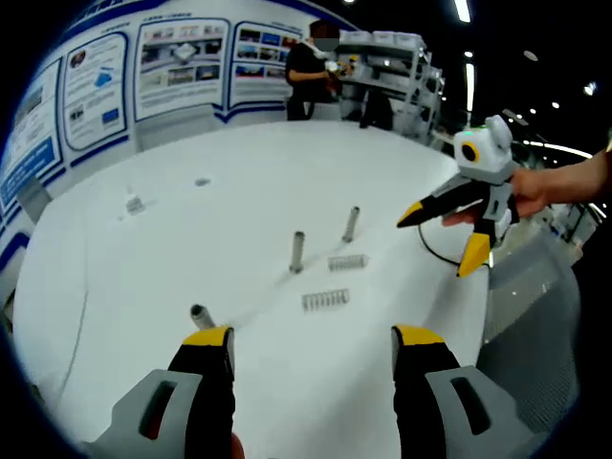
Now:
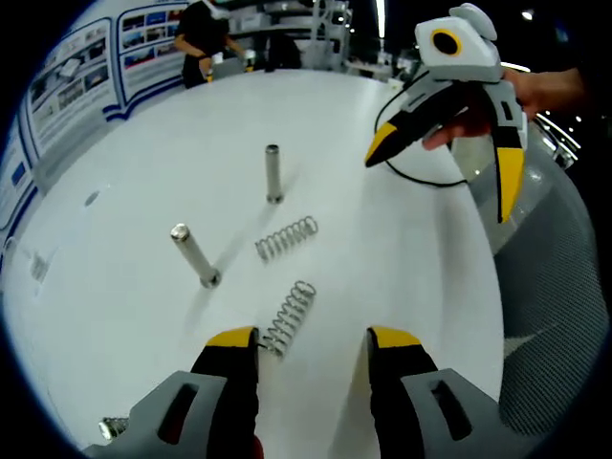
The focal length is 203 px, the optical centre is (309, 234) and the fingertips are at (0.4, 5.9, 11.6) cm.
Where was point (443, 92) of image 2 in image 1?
[463, 186]
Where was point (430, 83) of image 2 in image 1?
[457, 178]
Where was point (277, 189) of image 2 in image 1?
[350, 235]
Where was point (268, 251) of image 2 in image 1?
[334, 265]
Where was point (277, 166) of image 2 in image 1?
[355, 221]
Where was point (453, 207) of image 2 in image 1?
[460, 281]
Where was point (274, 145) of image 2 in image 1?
[357, 208]
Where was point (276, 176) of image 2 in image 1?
[353, 227]
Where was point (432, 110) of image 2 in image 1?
[452, 199]
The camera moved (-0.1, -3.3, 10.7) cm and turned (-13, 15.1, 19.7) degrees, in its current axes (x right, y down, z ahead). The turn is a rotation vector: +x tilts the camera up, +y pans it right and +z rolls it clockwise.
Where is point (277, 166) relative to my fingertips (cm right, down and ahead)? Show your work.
Same point in image 1: (355, 221)
Lens distortion: too large to triangulate
Depth by eye ≈ 16.9 cm
Right of the camera ≈ -2.8 cm
Down from the camera ≈ -5.9 cm
Offset = (right, down, depth) - fingertips = (-2.8, -5.9, 16.9) - (0.4, 5.9, 11.6) = (-3.2, -11.8, 5.3) cm
Between the fingers? no
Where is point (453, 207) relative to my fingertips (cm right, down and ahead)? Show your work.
Same point in image 1: (460, 281)
Lens distortion: too large to triangulate
Depth by eye ≈ 21.9 cm
Right of the camera ≈ 19.1 cm
Down from the camera ≈ -3.5 cm
Offset = (right, down, depth) - fingertips = (19.1, -3.5, 21.9) - (0.4, 5.9, 11.6) = (18.7, -9.4, 10.3) cm
Between the fingers? no
